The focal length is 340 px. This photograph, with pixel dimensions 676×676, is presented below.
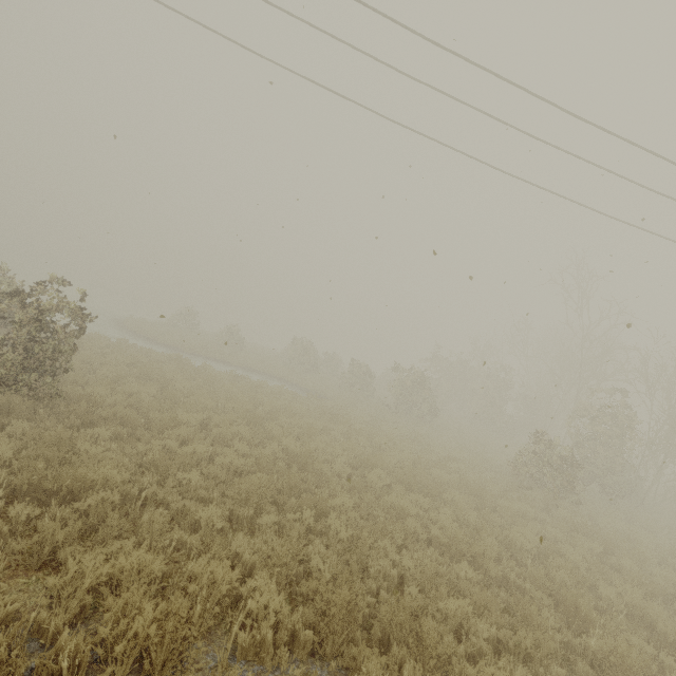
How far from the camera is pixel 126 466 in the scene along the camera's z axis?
6211 mm

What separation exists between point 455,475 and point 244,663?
9.75m

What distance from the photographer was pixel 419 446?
15977mm

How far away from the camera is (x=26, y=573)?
167 inches

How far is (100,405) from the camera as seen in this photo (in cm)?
923

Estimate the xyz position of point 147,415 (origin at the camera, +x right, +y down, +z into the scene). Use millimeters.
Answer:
(-5548, 2259, 9836)

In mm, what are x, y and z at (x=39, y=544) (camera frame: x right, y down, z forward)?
(-3945, 2730, 4469)

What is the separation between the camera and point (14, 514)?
15.2 feet

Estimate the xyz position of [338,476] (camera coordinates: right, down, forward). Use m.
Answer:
(0.02, 4.08, 9.94)

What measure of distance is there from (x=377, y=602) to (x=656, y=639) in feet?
18.3

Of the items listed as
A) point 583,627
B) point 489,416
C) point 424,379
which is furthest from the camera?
point 489,416

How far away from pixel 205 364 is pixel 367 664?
17203 millimetres

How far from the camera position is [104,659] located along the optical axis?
3.40m

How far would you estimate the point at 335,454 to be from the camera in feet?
36.7

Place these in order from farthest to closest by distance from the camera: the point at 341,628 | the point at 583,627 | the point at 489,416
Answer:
the point at 489,416 > the point at 583,627 > the point at 341,628

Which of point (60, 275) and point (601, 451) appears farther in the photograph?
point (60, 275)

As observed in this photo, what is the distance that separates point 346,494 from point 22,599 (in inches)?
232

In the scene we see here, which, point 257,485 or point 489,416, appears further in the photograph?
point 489,416

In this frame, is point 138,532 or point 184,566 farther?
point 138,532

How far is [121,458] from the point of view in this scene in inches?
269

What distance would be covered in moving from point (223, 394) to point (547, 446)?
45.4 ft
